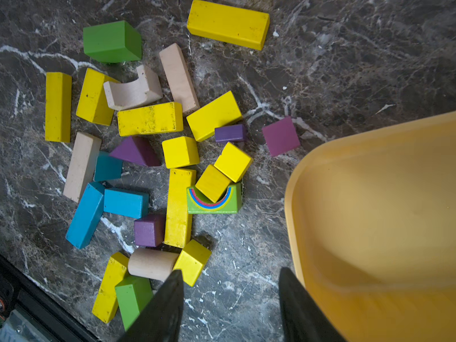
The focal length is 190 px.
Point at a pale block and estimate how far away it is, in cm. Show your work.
Position in the image: (178, 77)
Edge pixels: (168, 46), (190, 112)
Size in the image = sqrt((190 - 168)**2 + (112 - 46)**2) = 70 px
True size ~ 7.8 cm
Distance from the camera = focal length * true size / size in the image = 190 * 7.8 / 70 = 21.2 cm
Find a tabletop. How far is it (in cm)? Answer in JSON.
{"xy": [342, 59], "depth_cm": 20.1}
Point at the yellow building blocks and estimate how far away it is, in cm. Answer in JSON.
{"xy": [149, 118], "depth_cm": 22.9}
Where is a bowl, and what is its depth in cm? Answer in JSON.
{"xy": [401, 207], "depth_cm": 19.1}
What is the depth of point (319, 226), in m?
0.21
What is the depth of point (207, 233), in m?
0.24
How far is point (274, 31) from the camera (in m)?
0.21
